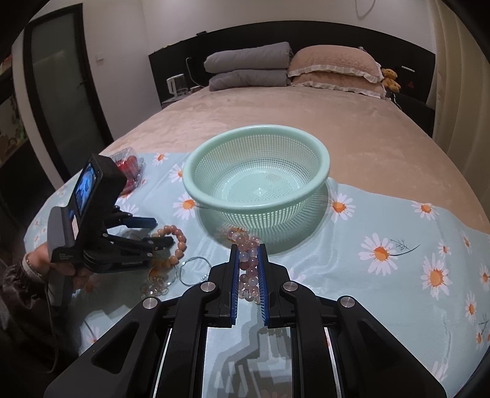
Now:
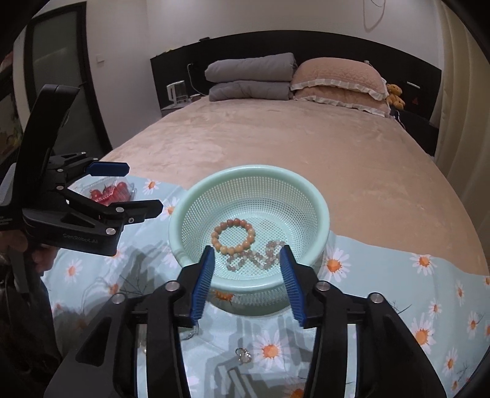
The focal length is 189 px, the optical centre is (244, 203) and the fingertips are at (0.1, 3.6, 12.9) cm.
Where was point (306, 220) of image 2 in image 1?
[309, 172]
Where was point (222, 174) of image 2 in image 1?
[229, 134]
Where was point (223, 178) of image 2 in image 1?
[230, 137]
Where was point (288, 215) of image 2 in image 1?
[291, 168]
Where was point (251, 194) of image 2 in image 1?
[256, 154]
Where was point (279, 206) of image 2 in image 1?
[282, 162]
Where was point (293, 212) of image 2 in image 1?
[297, 166]
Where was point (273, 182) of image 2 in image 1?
[277, 139]
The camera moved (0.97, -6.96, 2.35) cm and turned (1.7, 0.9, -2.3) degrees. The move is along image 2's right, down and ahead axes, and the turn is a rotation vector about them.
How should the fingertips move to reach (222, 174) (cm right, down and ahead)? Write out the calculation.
In image 1: (229, 134)
Lens distortion: too large to triangulate
Depth by eye ≈ 30.6 cm
Right of the camera = (x − centre x) × depth / focal length = (222 − 244) × 30.6 / 189 = -3.6 cm
Down from the camera = (y − centre y) × depth / focal length = (174 − 203) × 30.6 / 189 = -4.7 cm
Offset = (right, down, depth) − fingertips = (-3.6, -4.7, 30.6) − (0.1, 3.6, 12.9) = (-3.7, -8.3, 17.7) cm
Between the fingers? no
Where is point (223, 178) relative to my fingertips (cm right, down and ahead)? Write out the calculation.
In image 1: (230, 137)
Lens distortion: too large to triangulate
Depth by eye ≈ 30.8 cm
Right of the camera ≈ -3.4 cm
Down from the camera ≈ -4.3 cm
Offset = (right, down, depth) − fingertips = (-3.4, -4.3, 30.8) − (0.1, 3.6, 12.9) = (-3.5, -7.9, 17.9) cm
Between the fingers? no
